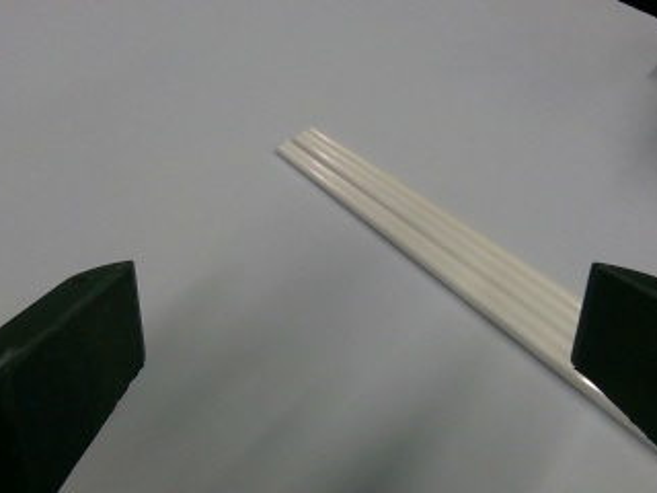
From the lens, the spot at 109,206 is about 7 in away.
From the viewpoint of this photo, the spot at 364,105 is 9 in away.
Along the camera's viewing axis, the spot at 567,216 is 8 in out.
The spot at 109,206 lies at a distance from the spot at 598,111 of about 10 in.
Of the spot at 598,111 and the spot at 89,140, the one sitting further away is the spot at 598,111.
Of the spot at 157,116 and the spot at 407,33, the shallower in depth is the spot at 157,116.
